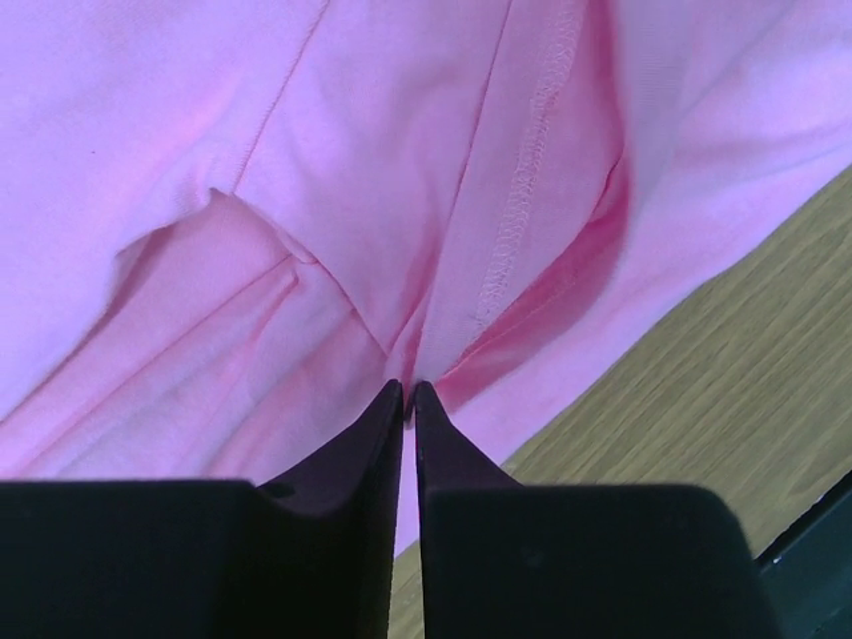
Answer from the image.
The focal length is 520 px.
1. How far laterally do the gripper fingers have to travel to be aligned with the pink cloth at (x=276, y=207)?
left by 3.1 cm
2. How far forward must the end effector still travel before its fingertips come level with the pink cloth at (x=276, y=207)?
2.2 cm
